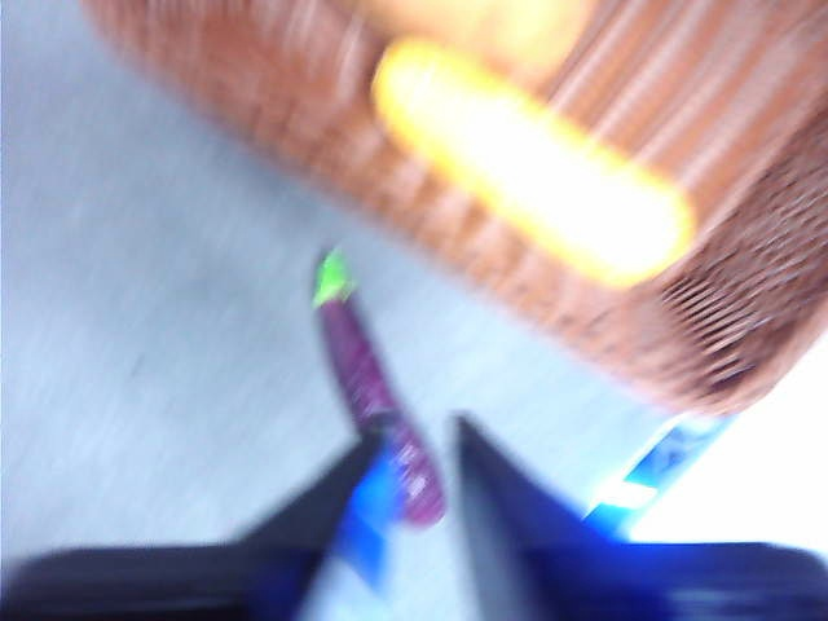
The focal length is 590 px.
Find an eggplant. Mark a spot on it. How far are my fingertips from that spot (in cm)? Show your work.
Where the fingertips would meet: pixel (423, 430), depth: about 13.3 cm
Eggplant: pixel (357, 369), depth: about 33.3 cm
Forward = object depth - fingertip depth = 33.3 - 13.3 = 20.0 cm
Right of the fingertips: about -3.7 cm
Down from the fingertips: about 0.6 cm
Total distance = sqrt(forward^2 + right^2 + down^2) = sqrt(20.0^2 + (-3.7)^2 + 0.6^2) = 20.3 cm
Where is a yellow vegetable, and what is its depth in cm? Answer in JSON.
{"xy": [602, 212], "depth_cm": 26.1}
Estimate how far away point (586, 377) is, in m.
0.373
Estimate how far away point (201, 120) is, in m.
0.388
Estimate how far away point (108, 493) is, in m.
0.344
